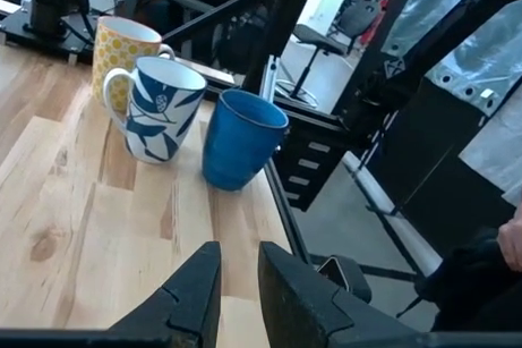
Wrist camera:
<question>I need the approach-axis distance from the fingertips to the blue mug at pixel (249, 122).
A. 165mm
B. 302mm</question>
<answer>B. 302mm</answer>
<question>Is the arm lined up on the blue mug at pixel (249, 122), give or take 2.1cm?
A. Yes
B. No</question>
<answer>B. No</answer>
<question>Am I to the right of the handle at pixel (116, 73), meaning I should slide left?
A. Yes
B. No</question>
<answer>A. Yes</answer>
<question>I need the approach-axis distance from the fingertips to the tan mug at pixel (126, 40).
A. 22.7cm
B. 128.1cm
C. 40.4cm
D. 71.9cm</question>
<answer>C. 40.4cm</answer>
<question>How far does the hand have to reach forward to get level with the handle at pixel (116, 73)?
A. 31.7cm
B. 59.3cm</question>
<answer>A. 31.7cm</answer>
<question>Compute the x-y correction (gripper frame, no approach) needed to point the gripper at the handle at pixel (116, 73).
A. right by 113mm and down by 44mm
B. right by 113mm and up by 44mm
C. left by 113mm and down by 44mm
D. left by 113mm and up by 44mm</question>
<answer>D. left by 113mm and up by 44mm</answer>
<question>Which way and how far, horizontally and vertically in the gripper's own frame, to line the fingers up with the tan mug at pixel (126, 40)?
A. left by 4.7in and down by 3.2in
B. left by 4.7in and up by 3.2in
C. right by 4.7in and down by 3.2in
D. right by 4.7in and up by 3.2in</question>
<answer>B. left by 4.7in and up by 3.2in</answer>
